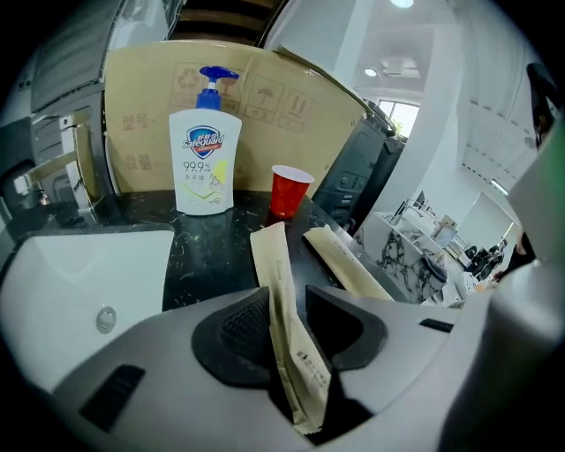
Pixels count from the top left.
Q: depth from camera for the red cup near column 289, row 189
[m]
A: 0.212 m
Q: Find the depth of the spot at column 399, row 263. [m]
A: 0.452 m
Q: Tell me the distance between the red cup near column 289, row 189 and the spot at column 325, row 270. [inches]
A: 5.4 in
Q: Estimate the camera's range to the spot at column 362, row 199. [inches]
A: 45.6 in
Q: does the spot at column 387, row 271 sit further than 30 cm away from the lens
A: yes
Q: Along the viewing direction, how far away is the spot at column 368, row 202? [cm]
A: 114.6 cm
